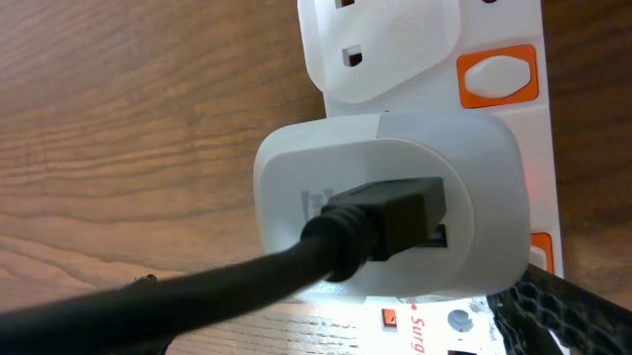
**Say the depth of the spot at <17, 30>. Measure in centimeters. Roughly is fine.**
around 22 centimeters

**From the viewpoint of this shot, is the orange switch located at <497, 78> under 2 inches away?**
no

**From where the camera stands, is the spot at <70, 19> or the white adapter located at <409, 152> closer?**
the white adapter located at <409, 152>

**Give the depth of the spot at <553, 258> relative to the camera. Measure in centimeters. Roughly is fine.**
around 10 centimeters

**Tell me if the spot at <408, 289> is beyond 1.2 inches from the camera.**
yes

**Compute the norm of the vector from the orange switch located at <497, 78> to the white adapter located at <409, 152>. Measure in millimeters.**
around 44 millimeters

